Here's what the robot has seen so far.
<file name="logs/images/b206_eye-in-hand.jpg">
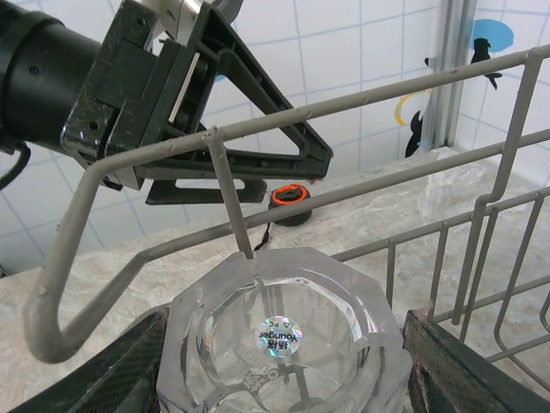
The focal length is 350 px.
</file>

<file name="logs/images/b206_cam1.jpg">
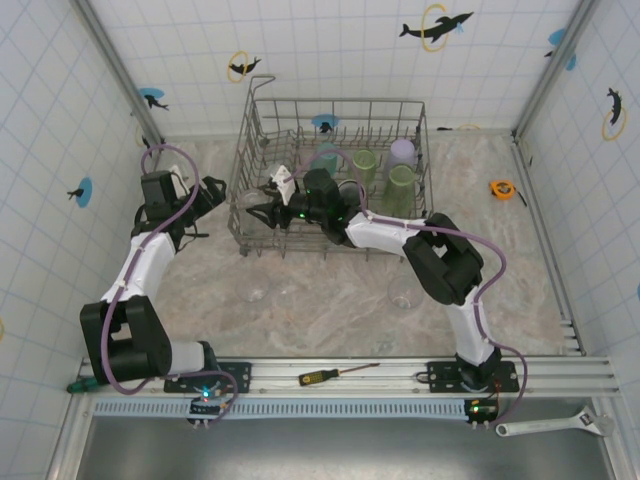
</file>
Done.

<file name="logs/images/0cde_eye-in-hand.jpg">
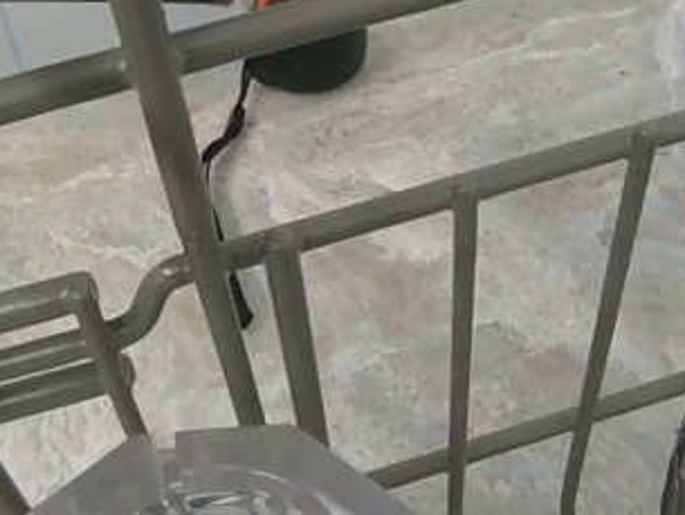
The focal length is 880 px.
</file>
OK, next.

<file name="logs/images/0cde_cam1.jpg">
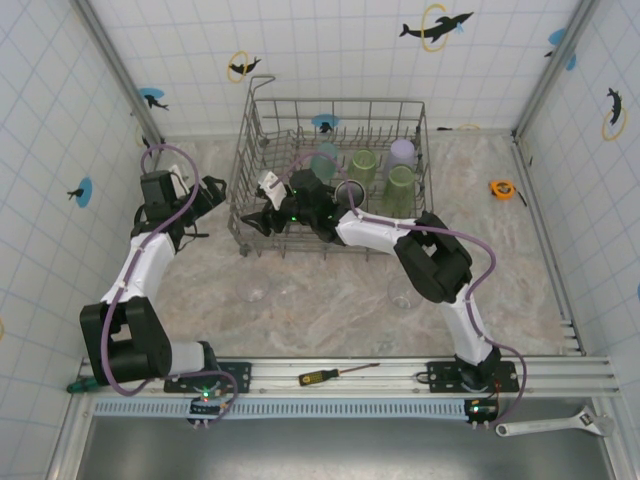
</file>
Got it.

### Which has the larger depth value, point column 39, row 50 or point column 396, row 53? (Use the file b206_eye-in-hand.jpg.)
Point column 396, row 53

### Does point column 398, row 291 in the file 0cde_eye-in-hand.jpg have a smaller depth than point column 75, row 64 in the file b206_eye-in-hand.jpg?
No

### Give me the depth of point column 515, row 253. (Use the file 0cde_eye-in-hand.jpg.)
Approx. 0.335 m

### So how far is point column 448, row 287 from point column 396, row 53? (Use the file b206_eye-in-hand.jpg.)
Approx. 0.363 m

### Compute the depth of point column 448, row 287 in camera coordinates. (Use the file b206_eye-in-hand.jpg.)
Approx. 0.333 m

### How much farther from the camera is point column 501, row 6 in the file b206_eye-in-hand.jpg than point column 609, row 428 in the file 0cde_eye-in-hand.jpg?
0.164 m

